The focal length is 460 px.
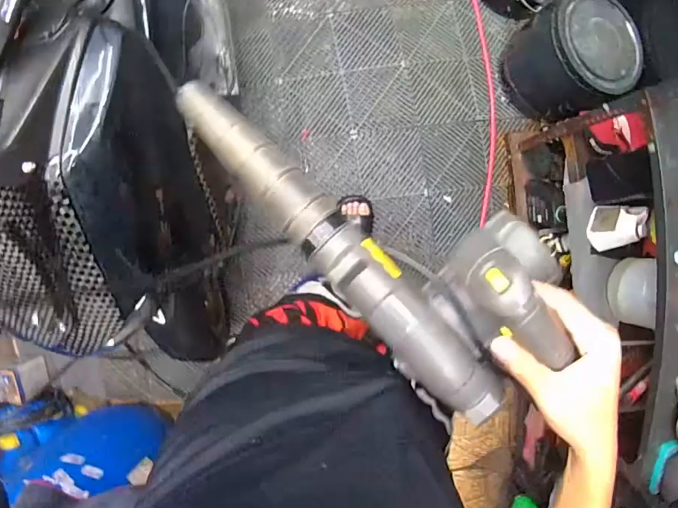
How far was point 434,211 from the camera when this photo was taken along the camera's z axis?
53.25 inches

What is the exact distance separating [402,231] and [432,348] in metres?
1.055

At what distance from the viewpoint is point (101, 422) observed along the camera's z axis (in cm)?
130.1

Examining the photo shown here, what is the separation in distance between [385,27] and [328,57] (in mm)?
208

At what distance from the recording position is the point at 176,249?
630mm

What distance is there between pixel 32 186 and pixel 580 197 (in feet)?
3.373

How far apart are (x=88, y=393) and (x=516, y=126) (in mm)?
1729

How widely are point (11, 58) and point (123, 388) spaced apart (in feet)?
4.429

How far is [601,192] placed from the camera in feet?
3.073

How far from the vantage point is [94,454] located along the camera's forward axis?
108.3cm

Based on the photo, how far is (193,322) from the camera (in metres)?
0.964

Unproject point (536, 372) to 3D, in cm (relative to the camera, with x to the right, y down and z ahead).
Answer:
(14.5, 8.2, 29.9)

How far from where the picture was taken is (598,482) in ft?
0.948

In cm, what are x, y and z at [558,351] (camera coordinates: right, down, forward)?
(16.3, 6.8, 30.1)

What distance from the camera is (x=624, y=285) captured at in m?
0.907

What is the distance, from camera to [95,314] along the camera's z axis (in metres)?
0.539

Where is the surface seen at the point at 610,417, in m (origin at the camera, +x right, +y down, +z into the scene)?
(0.215, 0.119, 0.288)

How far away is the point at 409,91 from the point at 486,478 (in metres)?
1.301
